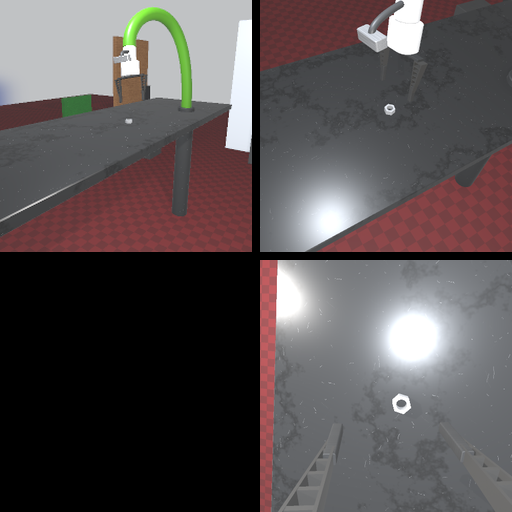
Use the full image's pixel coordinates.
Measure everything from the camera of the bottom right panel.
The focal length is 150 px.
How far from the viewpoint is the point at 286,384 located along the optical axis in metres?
0.260

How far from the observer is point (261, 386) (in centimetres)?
92.5

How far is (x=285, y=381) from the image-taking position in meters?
0.260

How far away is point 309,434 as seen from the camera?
276mm

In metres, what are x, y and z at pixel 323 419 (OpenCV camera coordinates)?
(-0.112, 0.058, 0.270)

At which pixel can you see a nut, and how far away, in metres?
[403,408], 0.250 metres

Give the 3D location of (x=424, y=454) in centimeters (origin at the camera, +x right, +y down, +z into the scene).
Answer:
(6.0, 10.9, 27.2)

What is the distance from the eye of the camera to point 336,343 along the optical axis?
9.56 inches

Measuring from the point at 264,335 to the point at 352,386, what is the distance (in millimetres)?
976

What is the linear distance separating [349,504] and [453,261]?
433 mm

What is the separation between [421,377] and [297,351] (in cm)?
21.4

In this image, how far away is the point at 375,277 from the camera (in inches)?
8.69

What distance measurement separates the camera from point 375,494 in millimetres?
291

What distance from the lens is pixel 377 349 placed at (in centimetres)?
24.2

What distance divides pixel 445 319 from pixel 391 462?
24.5cm
